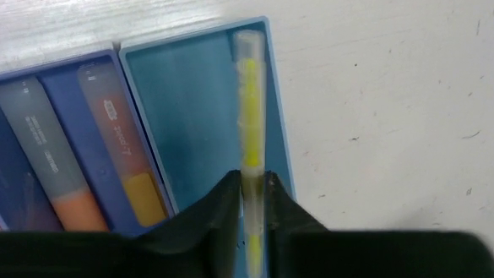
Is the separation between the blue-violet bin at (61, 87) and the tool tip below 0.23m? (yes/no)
yes
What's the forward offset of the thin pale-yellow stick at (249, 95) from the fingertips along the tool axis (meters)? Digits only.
0.022
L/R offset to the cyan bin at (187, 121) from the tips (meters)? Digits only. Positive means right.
-0.051
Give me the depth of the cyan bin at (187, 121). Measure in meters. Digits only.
0.239
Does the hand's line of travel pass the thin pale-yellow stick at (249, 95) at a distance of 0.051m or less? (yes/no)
yes
